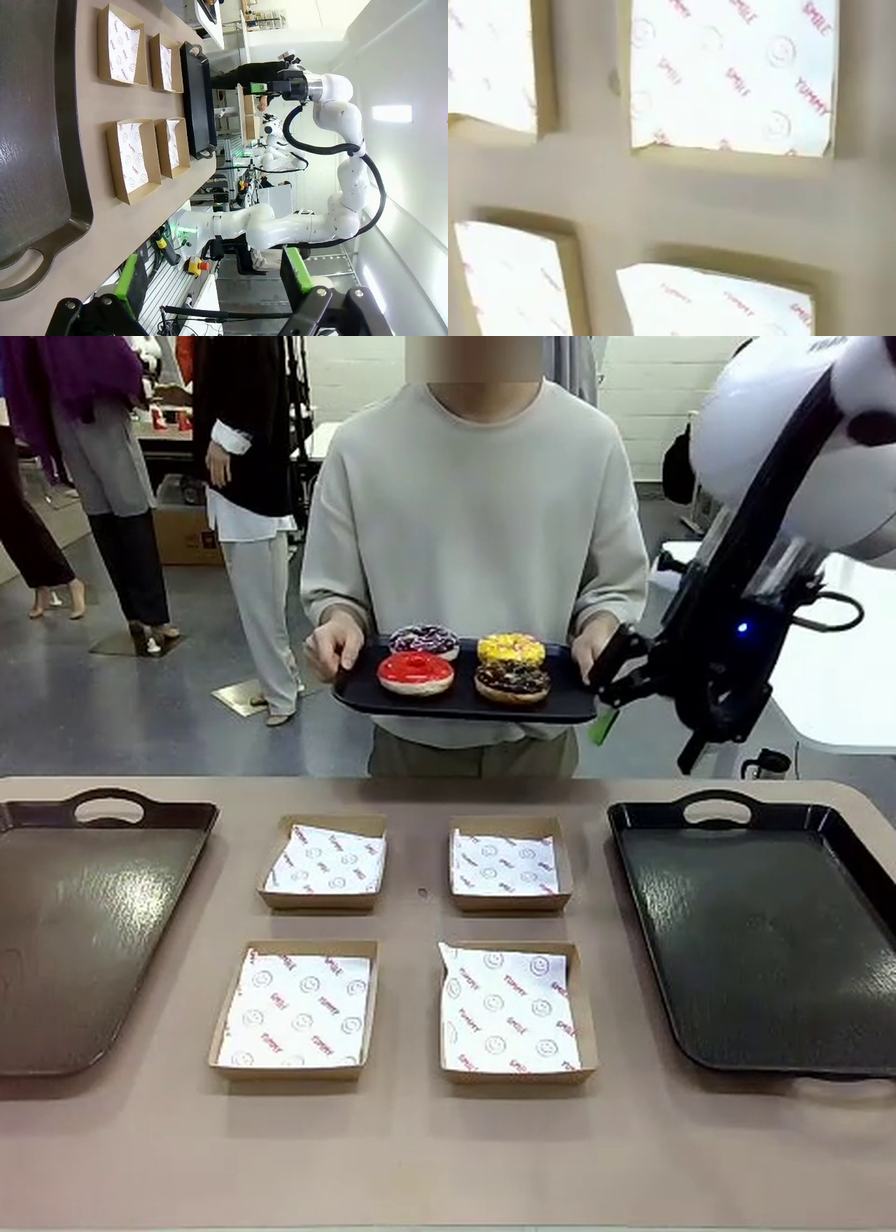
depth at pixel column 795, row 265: 14 inches.
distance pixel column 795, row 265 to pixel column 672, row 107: 5 inches.
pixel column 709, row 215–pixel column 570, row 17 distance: 7 inches.
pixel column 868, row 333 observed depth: 13 inches.
